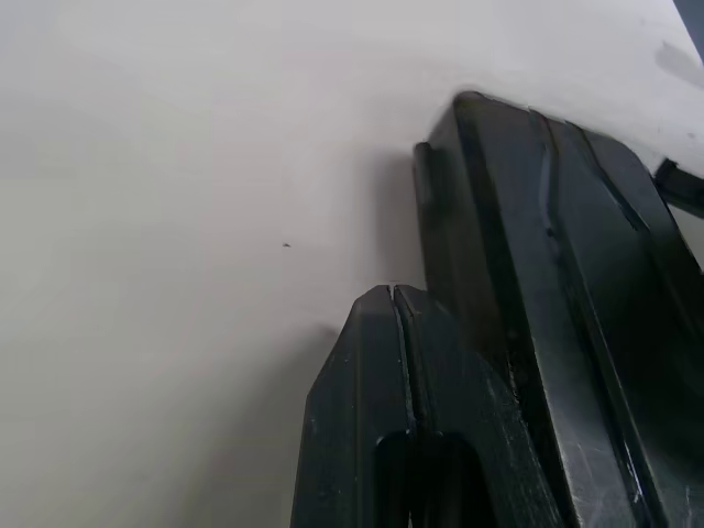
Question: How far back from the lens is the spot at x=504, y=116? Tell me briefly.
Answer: The spot at x=504, y=116 sits 125 mm from the camera.

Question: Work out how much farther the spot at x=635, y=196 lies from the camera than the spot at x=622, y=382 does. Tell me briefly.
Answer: In this image, the spot at x=635, y=196 is behind the spot at x=622, y=382 by roughly 45 mm.

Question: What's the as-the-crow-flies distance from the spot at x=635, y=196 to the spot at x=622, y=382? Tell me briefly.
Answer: The Euclidean distance from the spot at x=635, y=196 to the spot at x=622, y=382 measures 69 mm.

